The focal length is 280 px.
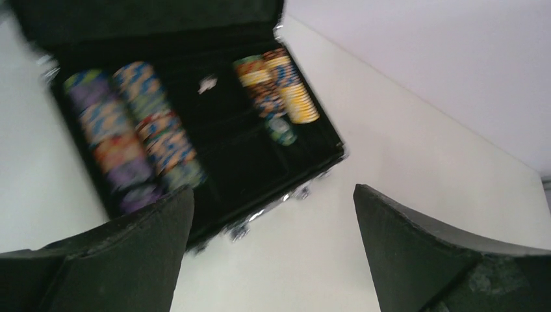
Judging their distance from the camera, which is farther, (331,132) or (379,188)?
(379,188)

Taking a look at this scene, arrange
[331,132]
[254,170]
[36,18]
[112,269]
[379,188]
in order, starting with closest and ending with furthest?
[112,269]
[36,18]
[254,170]
[331,132]
[379,188]

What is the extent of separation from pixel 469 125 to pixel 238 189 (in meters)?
0.603

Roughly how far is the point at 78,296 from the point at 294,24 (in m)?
0.514

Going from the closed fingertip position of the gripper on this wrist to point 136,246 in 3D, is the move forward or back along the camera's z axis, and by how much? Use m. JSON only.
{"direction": "back", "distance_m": 0.062}

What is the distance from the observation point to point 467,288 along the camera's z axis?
2.42 inches

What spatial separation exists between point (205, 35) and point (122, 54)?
0.102 m

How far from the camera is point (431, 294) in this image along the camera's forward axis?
7.6cm

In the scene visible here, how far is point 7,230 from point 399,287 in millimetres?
303

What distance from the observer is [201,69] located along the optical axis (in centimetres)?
35.4

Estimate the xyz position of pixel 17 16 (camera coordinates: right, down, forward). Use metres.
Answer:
(-0.215, -0.116, 0.230)

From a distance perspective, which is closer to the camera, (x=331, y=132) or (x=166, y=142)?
(x=166, y=142)

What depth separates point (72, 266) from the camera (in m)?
0.060

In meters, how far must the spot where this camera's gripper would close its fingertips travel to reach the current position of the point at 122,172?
0.169

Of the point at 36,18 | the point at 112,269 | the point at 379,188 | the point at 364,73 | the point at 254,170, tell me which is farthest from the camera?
the point at 364,73

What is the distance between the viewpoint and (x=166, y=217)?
11.0 centimetres

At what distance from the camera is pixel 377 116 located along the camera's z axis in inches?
20.39

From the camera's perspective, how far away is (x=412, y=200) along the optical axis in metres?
0.485

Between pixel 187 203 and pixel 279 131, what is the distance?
0.787 ft

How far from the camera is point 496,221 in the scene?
23.14 inches

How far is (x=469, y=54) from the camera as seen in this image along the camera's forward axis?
0.489 meters

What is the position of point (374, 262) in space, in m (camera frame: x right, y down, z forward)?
(0.042, 0.045, 0.119)

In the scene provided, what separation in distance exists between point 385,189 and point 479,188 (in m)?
0.293

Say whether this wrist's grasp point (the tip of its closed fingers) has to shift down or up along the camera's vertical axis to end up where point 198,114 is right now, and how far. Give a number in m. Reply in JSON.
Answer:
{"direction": "up", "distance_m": 0.071}

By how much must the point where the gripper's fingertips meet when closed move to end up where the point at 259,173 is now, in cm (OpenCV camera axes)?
(-2.0, 0.3, 20.2)

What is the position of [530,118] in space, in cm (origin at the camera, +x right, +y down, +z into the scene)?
(54.3, -8.3, 59.2)

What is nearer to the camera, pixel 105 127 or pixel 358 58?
pixel 105 127
